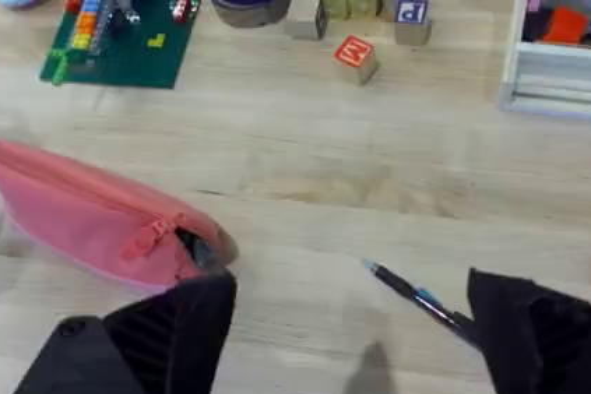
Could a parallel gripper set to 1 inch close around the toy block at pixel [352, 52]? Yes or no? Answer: No.
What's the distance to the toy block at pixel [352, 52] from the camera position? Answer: The depth of the toy block at pixel [352, 52] is 48.4 centimetres.
